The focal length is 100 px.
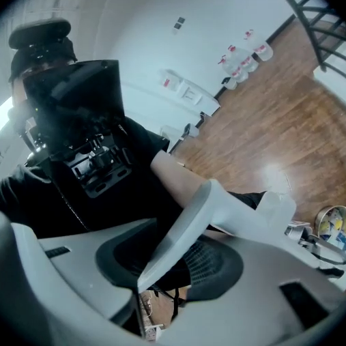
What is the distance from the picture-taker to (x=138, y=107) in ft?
6.310

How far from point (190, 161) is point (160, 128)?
1108 mm

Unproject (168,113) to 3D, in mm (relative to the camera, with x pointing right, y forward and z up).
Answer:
(-98, 2056, 1295)

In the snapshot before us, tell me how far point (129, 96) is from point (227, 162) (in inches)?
84.80

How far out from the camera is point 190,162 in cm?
229.0

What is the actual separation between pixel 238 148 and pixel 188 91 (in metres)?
1.256

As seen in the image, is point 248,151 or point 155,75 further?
point 155,75

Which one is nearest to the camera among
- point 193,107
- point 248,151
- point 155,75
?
point 248,151

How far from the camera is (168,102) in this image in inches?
72.00

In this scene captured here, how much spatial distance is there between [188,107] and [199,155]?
1012 mm

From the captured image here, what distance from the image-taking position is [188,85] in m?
1.407

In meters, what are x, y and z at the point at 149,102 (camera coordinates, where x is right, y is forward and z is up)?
(-0.483, 1.833, 1.443)

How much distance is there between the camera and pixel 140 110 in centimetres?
198.6

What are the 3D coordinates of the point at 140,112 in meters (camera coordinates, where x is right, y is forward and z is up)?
(-0.706, 2.030, 1.334)

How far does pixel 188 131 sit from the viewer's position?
2.222m

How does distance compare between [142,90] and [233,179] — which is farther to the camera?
[142,90]

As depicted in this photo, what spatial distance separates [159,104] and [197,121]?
0.931 metres

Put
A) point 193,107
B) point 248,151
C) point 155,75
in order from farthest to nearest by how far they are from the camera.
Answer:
point 193,107, point 155,75, point 248,151

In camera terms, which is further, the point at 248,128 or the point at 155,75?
the point at 155,75

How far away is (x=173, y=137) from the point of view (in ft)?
8.793

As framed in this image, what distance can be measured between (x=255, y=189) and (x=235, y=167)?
378mm

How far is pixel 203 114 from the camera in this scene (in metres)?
2.026

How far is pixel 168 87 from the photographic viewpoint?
4.860 ft
